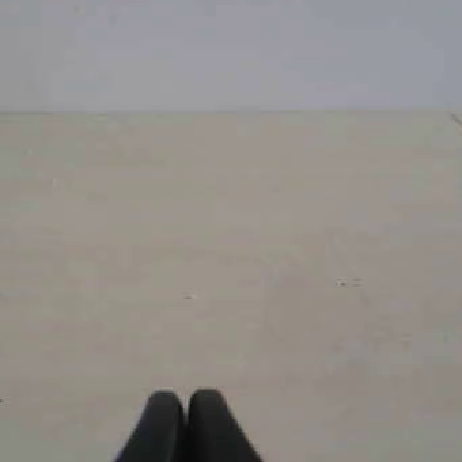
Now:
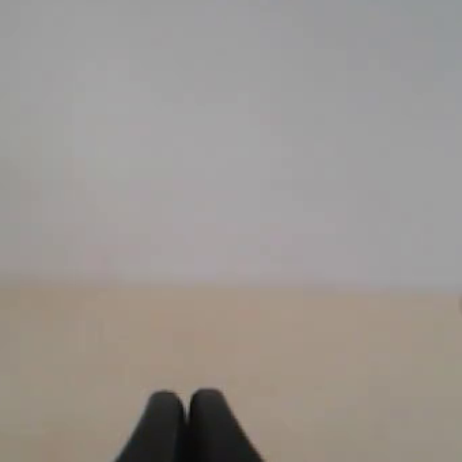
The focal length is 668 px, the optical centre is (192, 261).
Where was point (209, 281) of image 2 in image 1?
[143, 119]
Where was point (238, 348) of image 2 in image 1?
[183, 165]
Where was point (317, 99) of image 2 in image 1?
out of view
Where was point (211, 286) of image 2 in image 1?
[145, 122]
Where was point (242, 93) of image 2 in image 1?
out of view
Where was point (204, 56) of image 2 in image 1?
out of view
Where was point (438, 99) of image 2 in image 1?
out of view
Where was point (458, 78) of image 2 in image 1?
out of view
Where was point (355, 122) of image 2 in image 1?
out of view
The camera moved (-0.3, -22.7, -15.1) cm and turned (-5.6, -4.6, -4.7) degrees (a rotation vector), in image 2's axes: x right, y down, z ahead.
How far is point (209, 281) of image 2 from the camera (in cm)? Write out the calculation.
In image 1: (143, 119)
Lens distortion: small
Without the rotation = (143, 119) rotated by (5.6, 4.6, 4.7) degrees = (211, 48)
Shift in y = 48 - 281 = -233 px
Pixels from centre = 48 - 261 = -213 px
Depth = (focal length · move down - pixels from centre · move ahead) / shift = (668 · (-22.7) - (-213) · (-15.1)) / (-233) = (-15163.6 - 3216.3) / (-233) = -18379.9 / (-233) = 78.9 cm
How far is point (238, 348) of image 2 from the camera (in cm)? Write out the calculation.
In image 1: (183, 165)
Lens distortion: small
Without the rotation = (183, 165) rotated by (5.6, 4.6, 4.7) degrees = (248, 99)
Shift in y = 99 - 348 = -249 px
Pixels from centre = 99 - 261 = -162 px
Depth = (focal length · move down - pixels from centre · move ahead) / shift = (668 · (-22.7) - (-162) · (-15.1)) / (-249) = (-15163.6 - 2446.2) / (-249) = -17609.8 / (-249) = 70.7 cm
